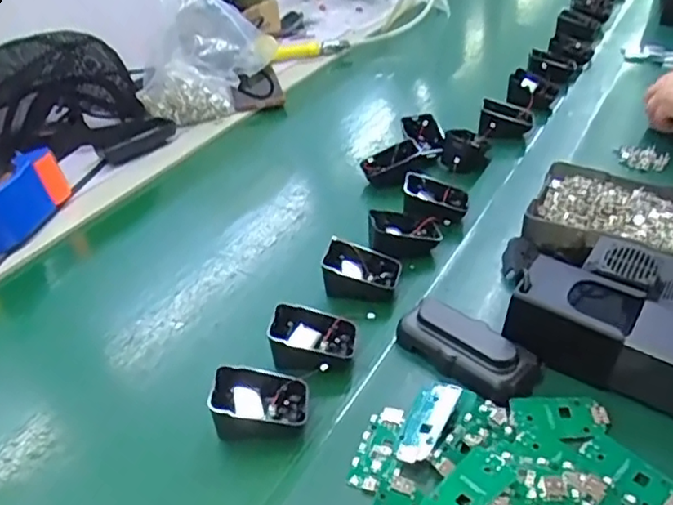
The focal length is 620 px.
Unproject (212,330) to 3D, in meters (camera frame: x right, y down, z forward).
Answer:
(-0.110, 0.069, 0.550)

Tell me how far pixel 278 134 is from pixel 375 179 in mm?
284

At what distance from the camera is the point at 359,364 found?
511 mm

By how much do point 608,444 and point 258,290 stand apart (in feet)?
1.05

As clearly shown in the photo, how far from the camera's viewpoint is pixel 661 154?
2.364 feet

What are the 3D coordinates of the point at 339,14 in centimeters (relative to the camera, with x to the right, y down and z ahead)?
(0.6, -52.4, 137.0)

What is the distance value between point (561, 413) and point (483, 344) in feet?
0.23

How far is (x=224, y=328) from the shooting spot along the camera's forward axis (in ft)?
1.81

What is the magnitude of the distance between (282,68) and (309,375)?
2.548ft

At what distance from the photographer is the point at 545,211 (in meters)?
0.60

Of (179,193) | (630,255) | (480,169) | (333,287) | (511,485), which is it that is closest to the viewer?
(511,485)

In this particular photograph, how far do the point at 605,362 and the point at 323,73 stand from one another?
2.573 feet

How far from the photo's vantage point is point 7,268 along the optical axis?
651 mm

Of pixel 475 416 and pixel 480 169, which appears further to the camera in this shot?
pixel 480 169

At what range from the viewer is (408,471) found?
40.2 cm

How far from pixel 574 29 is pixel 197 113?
0.69 m

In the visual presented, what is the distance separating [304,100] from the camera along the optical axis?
1.14 meters

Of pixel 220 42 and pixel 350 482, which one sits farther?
pixel 220 42

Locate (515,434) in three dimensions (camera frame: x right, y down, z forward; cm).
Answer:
(12.1, 12.3, 42.4)

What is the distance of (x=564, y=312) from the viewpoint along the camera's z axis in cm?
44.6

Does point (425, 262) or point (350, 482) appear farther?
point (425, 262)

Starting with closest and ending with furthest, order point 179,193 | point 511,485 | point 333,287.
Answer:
1. point 511,485
2. point 333,287
3. point 179,193

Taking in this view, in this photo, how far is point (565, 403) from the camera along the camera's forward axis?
0.44 meters
